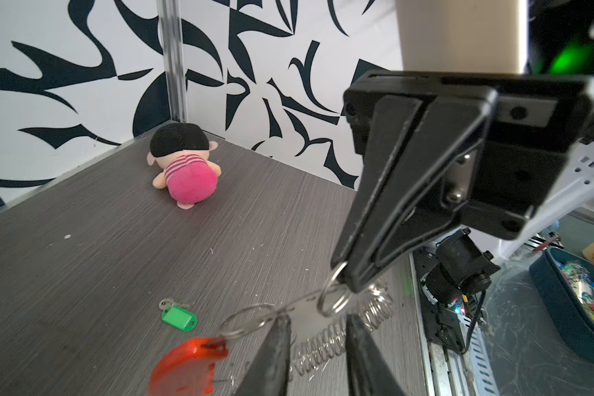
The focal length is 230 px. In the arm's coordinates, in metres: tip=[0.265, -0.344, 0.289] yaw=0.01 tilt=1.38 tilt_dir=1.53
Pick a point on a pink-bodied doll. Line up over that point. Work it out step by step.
Pink-bodied doll: at (188, 171)
Spot straight below the gripper: below the picture
Gap right in the picture: about -0.200 m
Gap up in the picture: about 0.341 m
Picture right, in the arm's axes = (cos(yaw), sin(yaw)) = (cos(0.01), sin(0.01)) = (1.000, 0.010)
Picture up, in the arm's axes = (-sin(yaw), cos(yaw)) = (-0.010, 1.000)
Move = gap right * picture right + gap up * picture up = -0.200 * (1.000, 0.010) + 0.341 * (-0.010, 1.000) = (-0.203, 0.339) m
New position = tip + move = (0.265, -0.344) + (-0.203, 0.339) = (0.062, -0.005) m
Length of the move = sqrt((-0.203)^2 + 0.339^2) = 0.395 m
Lined up before moving (within 0.02 m)? 0.395 >= 0.02, so no
